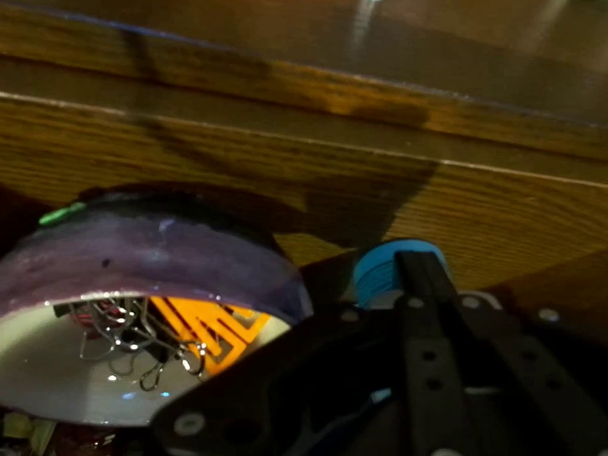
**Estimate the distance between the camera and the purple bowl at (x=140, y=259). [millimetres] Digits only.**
125

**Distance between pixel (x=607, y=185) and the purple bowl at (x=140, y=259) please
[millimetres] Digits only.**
175

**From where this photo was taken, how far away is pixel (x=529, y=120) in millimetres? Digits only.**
168

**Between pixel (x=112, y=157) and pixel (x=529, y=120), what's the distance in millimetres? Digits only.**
142

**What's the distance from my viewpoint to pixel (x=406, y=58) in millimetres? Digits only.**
161

